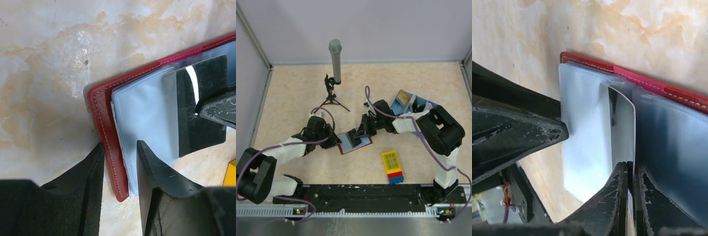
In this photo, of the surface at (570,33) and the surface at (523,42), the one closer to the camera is the surface at (570,33).
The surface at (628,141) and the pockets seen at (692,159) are 42 mm apart.
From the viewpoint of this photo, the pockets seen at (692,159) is 112 mm away.
